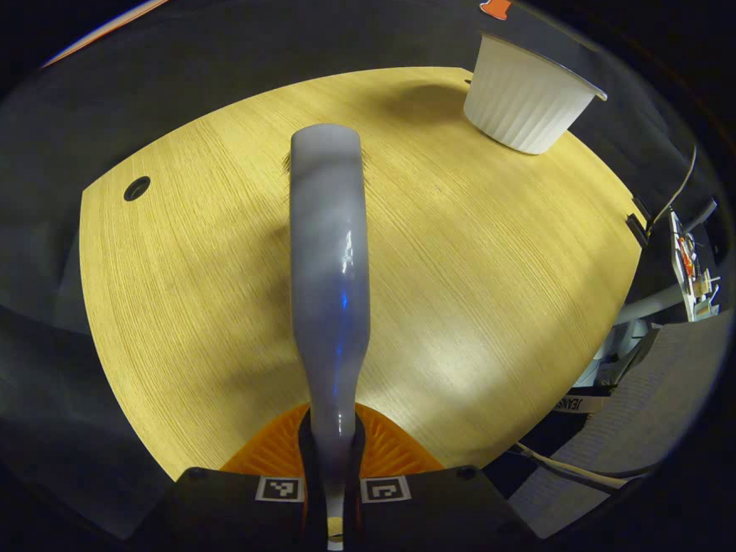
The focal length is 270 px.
Input: How much distance separates the camera from the wooden desktop at (198, 299)? Reply in plain English.
Output: Depth: 0.181 m.
Input: How much distance separates the camera from point (275, 95)? Reply in plain English.
Output: It's 0.277 m away.
Input: If you measured straight from the wooden desktop at (198, 299) to point (194, 202) with a ruler, what would you get? Reply in plain English.
Output: approx 0.112 m
Input: what depth is point (448, 427) at
Reply in plain English.
Output: The camera is 0.170 m from point (448, 427).
Input: How far away does point (194, 202) sit from the point where this was shot? Reply in plain English.
Output: That's 0.212 m.
Input: How far off is point (274, 476) from whoever took this picture? Reply in plain English.
Output: Maybe 0.058 m.
Input: Measure point (275, 95) to point (448, 427), straight line. Reply in plain English.
Output: It's about 0.465 m.
